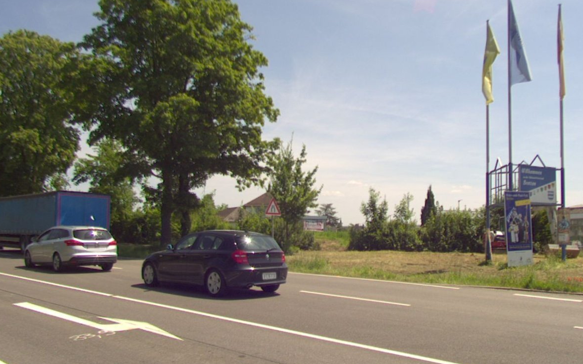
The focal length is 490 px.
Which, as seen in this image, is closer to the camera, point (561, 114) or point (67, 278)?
point (67, 278)

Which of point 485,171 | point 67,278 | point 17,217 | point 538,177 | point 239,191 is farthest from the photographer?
point 239,191

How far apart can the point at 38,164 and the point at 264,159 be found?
23017mm

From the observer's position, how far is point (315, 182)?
95.7 feet

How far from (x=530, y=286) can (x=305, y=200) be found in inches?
640

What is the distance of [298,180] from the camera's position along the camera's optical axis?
29.4 metres

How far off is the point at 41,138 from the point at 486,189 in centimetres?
3740

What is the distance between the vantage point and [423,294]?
11.1m

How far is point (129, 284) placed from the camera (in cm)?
1264

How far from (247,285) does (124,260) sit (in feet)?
25.9

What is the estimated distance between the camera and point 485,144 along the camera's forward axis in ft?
76.1

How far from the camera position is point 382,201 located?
37.5 metres

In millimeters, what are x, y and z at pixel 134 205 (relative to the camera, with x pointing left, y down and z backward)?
(13426, 2036, -43467)

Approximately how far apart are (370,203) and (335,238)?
878 cm

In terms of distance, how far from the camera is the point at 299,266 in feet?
33.6

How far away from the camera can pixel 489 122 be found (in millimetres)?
23473

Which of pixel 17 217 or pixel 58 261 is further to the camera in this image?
pixel 17 217

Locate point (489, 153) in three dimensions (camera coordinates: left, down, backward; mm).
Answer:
(-9521, -1314, -23345)

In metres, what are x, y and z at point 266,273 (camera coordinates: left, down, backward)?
(0.47, 1.74, -9.66)

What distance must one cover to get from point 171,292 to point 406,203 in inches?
1117

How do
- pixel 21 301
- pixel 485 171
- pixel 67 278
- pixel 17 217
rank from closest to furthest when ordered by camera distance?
1. pixel 21 301
2. pixel 67 278
3. pixel 485 171
4. pixel 17 217

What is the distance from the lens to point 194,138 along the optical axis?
27468 mm

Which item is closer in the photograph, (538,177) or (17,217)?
(538,177)
